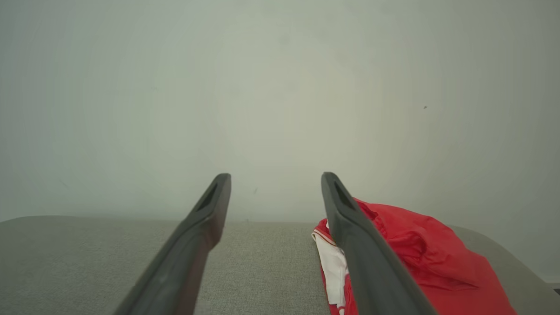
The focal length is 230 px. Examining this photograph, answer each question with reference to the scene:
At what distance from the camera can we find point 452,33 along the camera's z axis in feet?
1.081

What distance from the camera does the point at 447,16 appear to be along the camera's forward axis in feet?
1.066

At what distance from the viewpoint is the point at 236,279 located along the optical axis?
23.8cm

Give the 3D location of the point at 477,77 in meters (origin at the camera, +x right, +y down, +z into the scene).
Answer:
(0.310, -0.125, 0.343)

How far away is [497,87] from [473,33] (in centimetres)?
9.4

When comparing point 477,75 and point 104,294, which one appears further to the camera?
point 477,75

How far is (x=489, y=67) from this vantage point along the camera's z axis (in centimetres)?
34.0

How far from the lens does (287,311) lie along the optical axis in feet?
0.697

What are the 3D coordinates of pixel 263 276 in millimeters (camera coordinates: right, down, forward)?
(-18, 127, 246)

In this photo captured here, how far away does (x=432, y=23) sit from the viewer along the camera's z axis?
12.86 inches

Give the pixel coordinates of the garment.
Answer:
(423, 267)

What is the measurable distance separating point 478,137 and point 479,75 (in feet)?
0.325

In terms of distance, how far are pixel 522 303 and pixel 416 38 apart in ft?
1.135

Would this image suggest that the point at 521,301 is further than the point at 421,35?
No

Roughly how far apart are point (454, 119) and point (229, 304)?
0.408m

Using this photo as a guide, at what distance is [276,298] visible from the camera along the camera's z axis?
0.224 m

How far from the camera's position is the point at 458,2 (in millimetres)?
322
